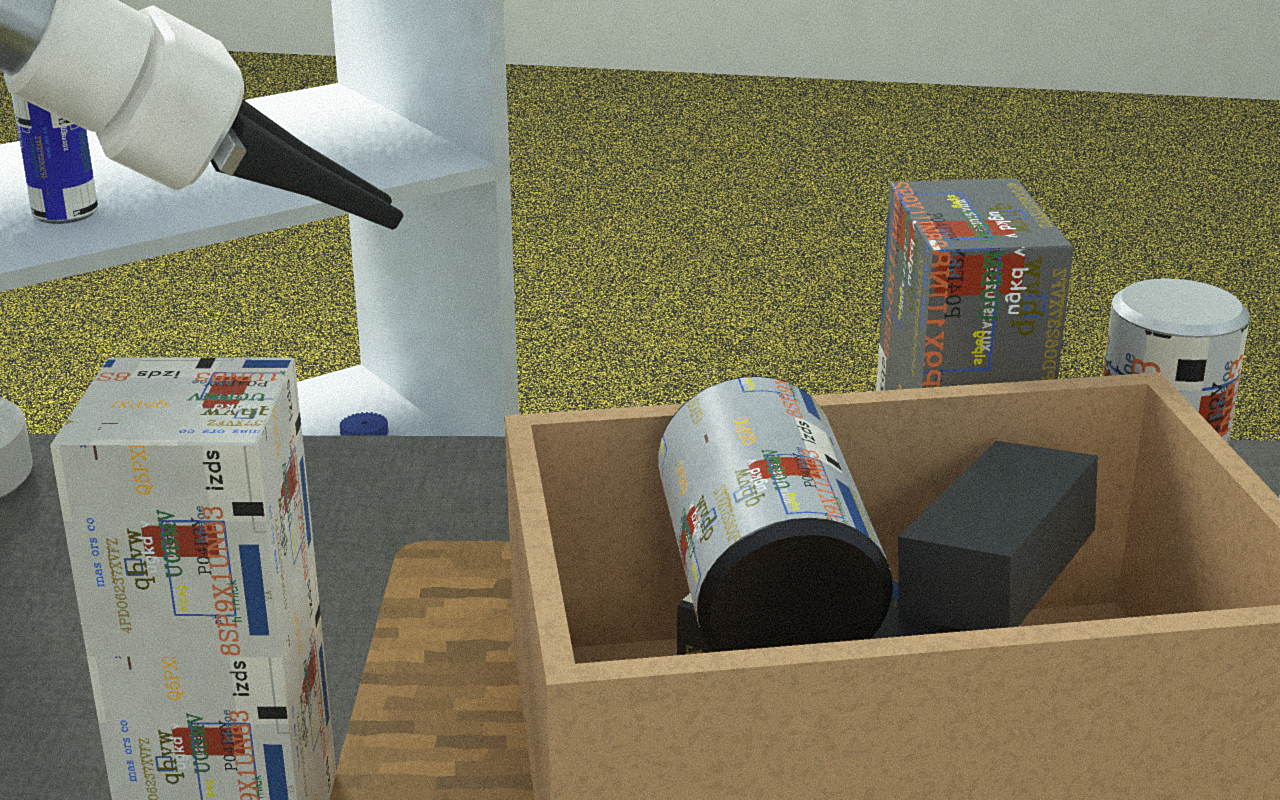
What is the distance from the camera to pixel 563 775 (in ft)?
1.972

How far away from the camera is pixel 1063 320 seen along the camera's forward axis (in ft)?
2.685

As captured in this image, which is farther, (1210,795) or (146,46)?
(146,46)

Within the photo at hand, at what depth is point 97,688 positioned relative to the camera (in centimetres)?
62.8

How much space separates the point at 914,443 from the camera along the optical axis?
784 mm

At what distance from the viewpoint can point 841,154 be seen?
3600 mm

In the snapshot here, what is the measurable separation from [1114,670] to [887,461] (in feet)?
0.631

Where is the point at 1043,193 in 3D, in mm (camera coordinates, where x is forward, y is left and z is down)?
(3387, -783, -401)

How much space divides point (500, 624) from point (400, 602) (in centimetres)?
5.3

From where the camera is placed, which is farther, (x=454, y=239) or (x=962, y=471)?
(x=454, y=239)

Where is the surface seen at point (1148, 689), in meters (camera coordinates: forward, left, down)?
(0.621, -0.181, 0.103)

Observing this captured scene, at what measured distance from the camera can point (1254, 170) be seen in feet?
11.498

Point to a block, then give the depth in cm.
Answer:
(997, 537), 67.5 cm

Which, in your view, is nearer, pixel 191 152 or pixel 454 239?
pixel 191 152

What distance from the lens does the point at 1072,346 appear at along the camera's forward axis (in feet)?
9.037

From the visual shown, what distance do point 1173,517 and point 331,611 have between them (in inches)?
15.50

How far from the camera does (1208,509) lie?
0.734 metres

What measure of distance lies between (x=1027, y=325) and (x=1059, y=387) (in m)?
0.045
